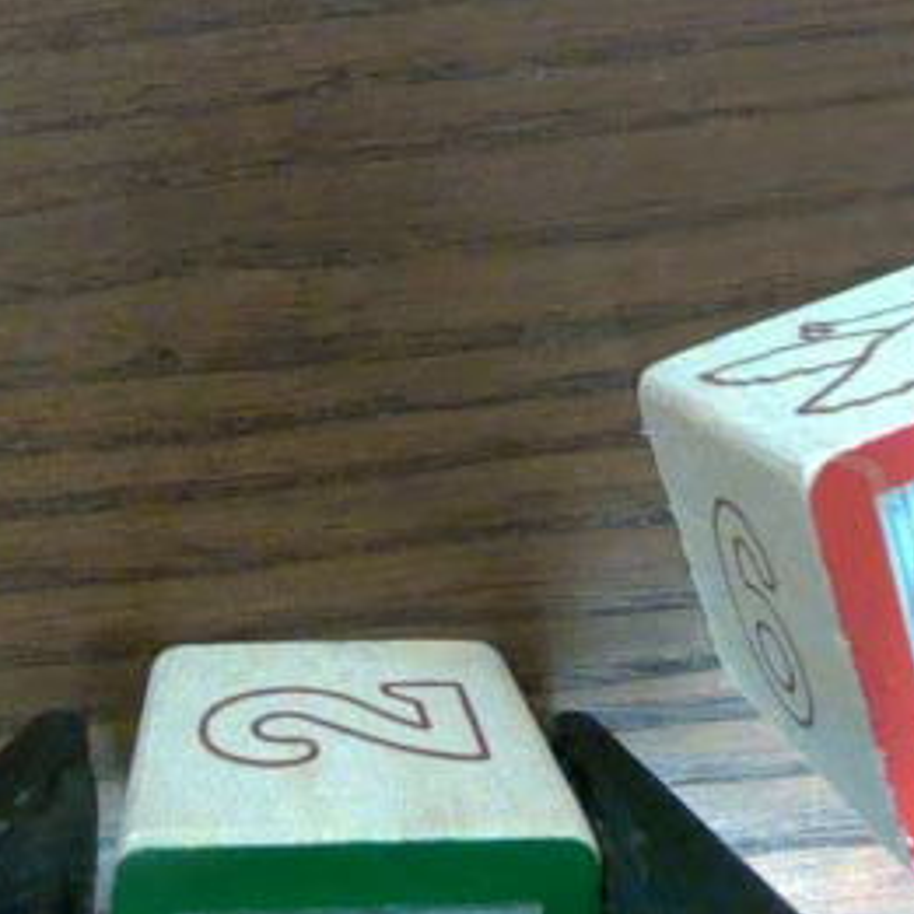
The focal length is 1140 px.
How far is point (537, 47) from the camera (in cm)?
8.8
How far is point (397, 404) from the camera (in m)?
0.093
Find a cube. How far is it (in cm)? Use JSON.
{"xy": [358, 849], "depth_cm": 6.8}
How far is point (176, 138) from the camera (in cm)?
8.8
